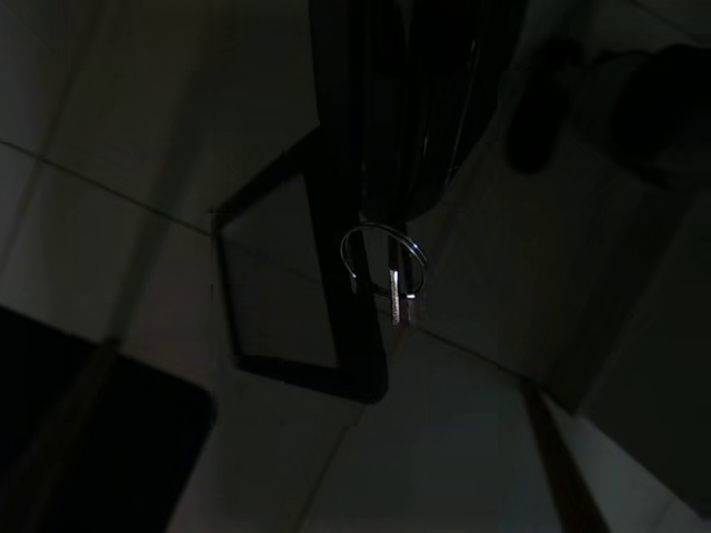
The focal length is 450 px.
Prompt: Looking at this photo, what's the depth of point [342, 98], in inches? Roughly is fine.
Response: 3 inches

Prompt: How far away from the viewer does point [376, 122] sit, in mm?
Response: 72 millimeters

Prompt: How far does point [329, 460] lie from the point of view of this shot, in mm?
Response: 708 millimeters

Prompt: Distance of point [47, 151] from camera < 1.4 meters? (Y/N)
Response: Y

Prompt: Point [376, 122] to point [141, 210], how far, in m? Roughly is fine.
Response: 0.68 meters

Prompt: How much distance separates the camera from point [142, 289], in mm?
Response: 677 millimeters

